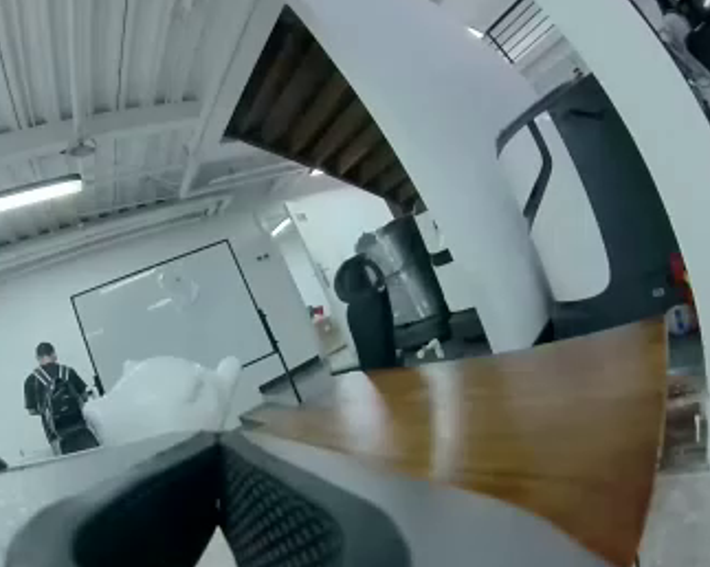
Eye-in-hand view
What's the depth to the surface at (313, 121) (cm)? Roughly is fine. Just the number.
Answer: 270
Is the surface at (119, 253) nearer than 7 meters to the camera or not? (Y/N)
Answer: Y.
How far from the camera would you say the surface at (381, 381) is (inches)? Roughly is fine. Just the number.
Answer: 41
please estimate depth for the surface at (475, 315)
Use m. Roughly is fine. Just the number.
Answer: 2.26
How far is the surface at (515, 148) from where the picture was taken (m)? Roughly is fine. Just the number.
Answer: 1.49
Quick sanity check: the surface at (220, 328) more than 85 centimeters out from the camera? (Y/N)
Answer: Y.
